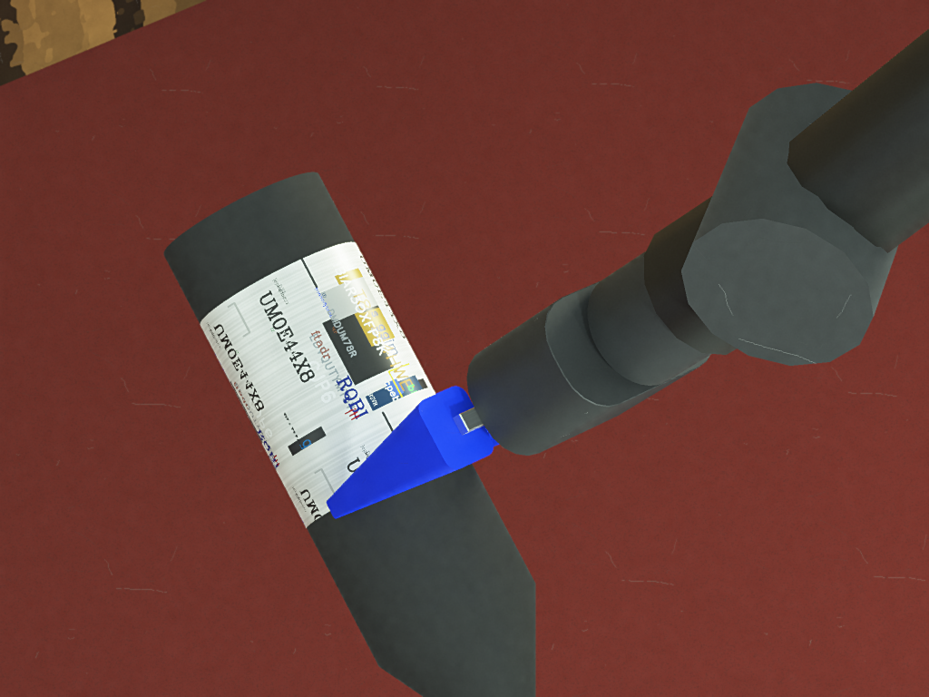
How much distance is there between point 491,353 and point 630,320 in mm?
76

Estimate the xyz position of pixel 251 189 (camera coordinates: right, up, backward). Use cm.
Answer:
(-22.7, 17.0, -320.9)

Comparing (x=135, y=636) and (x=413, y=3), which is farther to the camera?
(x=413, y=3)

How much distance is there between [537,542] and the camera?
112.63 inches

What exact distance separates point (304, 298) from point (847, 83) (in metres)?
1.941

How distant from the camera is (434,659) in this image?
1.455 meters

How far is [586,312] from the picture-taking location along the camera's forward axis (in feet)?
4.387

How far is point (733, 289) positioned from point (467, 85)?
210.4 centimetres

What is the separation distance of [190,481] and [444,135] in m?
0.557

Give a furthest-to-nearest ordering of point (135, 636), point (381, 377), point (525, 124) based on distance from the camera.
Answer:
point (525, 124) > point (135, 636) > point (381, 377)

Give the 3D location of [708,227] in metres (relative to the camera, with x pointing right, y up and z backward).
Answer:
(0.100, 0.049, -1.224)

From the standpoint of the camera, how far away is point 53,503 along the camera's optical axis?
9.514ft

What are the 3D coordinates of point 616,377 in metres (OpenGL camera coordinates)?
(0.067, -0.013, -1.332)

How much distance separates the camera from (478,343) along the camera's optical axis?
9.992ft

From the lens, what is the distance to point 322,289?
146.8 centimetres

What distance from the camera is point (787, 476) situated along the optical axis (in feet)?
9.568

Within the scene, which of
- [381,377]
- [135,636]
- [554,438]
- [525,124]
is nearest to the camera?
[554,438]

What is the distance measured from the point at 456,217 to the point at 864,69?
510mm

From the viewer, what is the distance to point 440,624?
1448 mm

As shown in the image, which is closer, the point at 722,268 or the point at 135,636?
the point at 722,268

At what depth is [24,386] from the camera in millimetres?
3009

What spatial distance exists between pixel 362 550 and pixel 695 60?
196.2 centimetres
